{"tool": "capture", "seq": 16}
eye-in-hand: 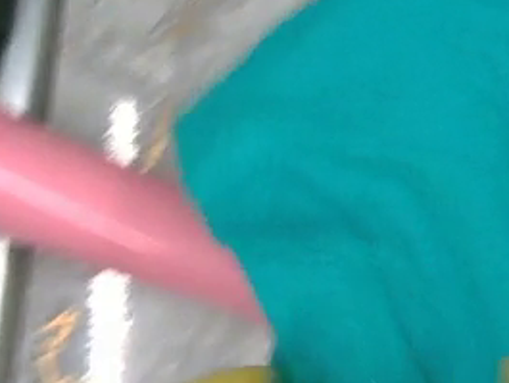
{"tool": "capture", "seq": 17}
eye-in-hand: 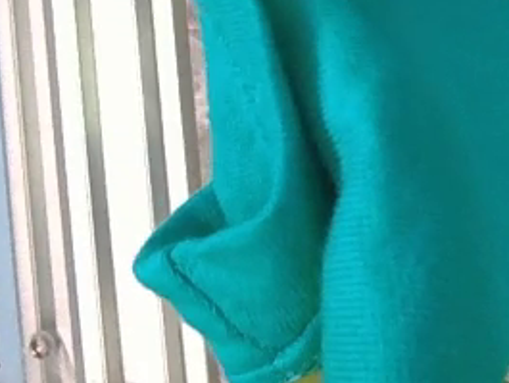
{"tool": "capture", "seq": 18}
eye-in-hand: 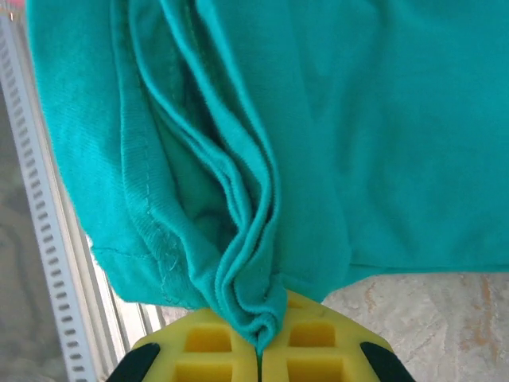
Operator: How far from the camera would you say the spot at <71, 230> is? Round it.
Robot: 27 cm
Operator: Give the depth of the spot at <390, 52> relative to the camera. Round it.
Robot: 14 cm
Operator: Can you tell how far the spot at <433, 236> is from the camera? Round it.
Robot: 14 cm
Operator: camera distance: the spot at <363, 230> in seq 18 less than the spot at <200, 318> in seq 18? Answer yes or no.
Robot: no
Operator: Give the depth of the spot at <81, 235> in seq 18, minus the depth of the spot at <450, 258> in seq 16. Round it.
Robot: 8 cm
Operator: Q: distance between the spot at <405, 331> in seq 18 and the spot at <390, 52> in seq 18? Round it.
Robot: 14 cm
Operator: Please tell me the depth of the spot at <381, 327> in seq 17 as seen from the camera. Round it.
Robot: 6 cm
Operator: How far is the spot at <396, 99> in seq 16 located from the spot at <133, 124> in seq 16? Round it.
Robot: 8 cm
